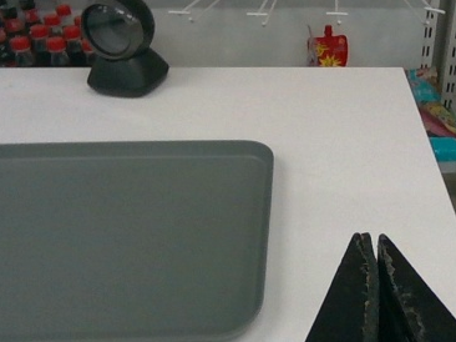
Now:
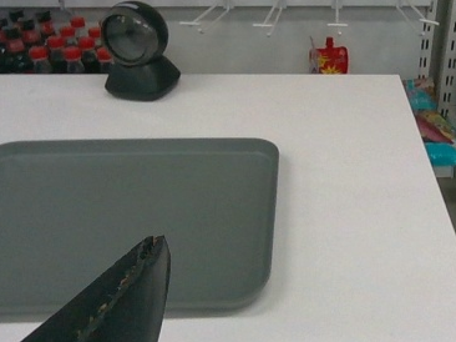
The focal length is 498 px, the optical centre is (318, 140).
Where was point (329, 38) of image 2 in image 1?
[328, 26]
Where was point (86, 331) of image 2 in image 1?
on the gripper
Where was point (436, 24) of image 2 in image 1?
[441, 12]
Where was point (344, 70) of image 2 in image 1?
[343, 60]
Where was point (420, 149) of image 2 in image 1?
[427, 152]
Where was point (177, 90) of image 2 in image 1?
[165, 85]
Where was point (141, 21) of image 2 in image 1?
[124, 11]
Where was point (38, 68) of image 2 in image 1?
[20, 59]
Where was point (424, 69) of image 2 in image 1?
[427, 58]
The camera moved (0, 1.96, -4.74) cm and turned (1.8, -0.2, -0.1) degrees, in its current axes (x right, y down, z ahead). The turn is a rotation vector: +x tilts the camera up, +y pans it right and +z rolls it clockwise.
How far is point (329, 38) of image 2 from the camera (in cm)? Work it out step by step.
Match in image 1: (328, 26)
Lens distortion: small
With the camera's turn undone = (328, 26) rotated by (-1.8, 0.2, 0.1) degrees = (330, 42)
Shift in y = 42 - 38 = 4 px, too small to triangulate
Estimated depth ≈ 119.3 cm
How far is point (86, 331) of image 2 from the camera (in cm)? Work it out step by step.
Match in image 1: it moves with the camera, so can't triangulate
Estimated depth ≈ 7.1 cm
